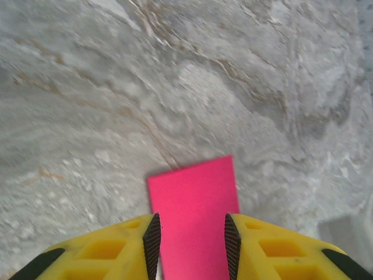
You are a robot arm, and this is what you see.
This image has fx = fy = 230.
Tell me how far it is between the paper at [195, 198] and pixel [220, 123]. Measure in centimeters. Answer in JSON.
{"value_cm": 7.4}
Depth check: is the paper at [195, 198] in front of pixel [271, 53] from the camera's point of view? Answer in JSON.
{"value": true}
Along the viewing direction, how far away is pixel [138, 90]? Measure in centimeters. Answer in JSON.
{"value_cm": 16.8}
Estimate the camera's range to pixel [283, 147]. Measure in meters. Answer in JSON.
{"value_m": 0.285}
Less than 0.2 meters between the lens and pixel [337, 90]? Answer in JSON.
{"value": false}
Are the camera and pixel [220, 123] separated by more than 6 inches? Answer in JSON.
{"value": true}
